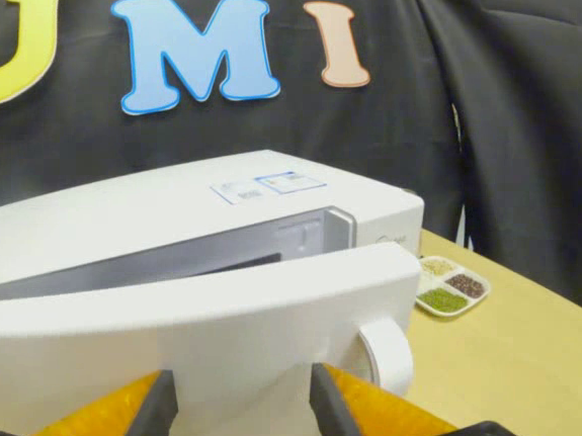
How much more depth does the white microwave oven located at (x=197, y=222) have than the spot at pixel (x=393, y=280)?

6.3 centimetres.

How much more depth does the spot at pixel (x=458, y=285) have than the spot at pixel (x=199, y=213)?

28.5 centimetres.

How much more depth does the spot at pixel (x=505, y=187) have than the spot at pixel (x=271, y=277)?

66.9 centimetres.

